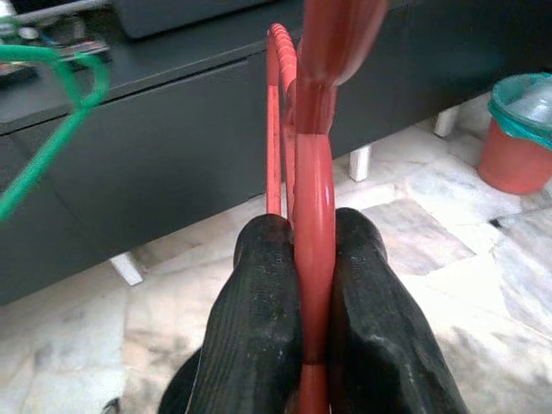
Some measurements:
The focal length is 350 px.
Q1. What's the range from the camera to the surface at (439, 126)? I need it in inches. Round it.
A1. Close to 48 inches.

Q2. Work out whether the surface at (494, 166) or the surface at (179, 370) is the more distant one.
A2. I think the surface at (494, 166).

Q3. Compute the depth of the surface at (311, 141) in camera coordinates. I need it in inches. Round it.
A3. 3 inches from the camera.

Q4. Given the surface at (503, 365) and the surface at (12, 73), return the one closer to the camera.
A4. the surface at (12, 73)

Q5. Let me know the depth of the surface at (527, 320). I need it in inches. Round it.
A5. It's roughly 31 inches from the lens.

